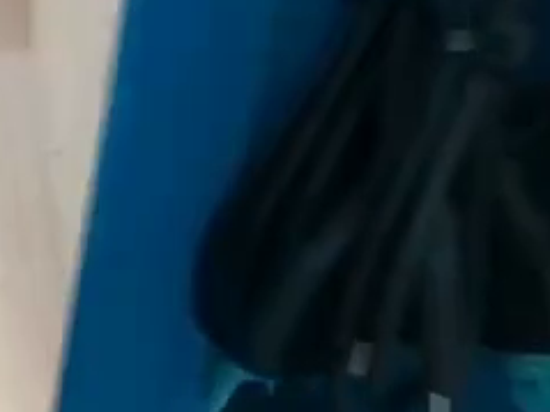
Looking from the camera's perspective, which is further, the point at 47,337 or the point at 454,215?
the point at 47,337

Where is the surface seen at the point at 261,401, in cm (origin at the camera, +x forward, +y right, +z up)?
(9.5, -0.2, -2.5)

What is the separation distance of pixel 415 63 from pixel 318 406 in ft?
0.216

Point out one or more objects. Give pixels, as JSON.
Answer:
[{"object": "tray", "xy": [210, 51]}]

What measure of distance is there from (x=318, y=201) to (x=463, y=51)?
3.4cm

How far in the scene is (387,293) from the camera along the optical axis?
131 millimetres

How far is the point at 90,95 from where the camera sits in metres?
0.157

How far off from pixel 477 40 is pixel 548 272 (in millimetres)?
44

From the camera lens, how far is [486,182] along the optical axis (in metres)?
0.135

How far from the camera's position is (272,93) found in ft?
0.490

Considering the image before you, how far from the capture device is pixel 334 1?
0.483 feet

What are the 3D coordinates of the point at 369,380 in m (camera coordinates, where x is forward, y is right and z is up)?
(0.132, 0.016, -0.031)

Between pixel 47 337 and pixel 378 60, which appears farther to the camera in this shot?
pixel 47 337

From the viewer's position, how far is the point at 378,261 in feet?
0.431

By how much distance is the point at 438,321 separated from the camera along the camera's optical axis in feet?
0.432

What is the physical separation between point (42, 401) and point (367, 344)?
78mm

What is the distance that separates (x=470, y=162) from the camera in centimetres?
13.2
